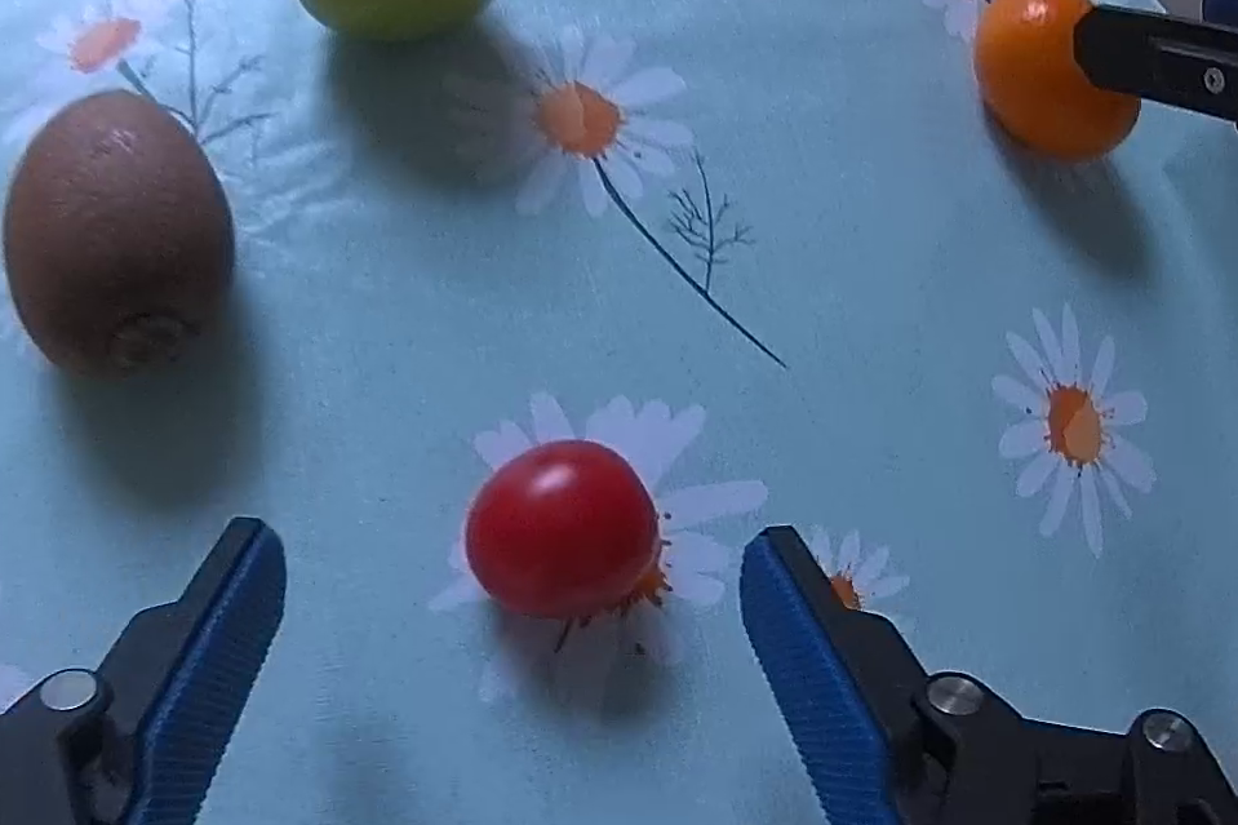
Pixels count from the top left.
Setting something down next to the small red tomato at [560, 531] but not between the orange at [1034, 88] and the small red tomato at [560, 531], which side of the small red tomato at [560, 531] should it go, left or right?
left
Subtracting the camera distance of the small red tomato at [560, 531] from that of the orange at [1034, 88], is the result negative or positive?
positive
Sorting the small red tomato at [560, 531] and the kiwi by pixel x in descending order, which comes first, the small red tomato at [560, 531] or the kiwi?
the small red tomato
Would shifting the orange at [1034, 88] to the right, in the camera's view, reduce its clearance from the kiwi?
no
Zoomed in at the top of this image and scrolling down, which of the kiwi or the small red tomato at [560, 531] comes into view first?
the kiwi
